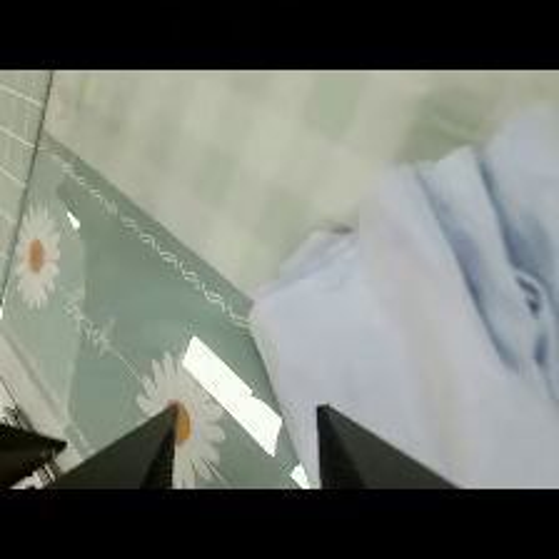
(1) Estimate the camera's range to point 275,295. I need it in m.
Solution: 0.369
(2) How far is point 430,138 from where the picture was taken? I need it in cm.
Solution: 29.1
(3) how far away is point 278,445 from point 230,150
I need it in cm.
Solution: 20.9
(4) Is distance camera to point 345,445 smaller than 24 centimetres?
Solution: Yes.
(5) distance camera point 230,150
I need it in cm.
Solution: 40.9
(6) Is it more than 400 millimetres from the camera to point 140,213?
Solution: Yes.
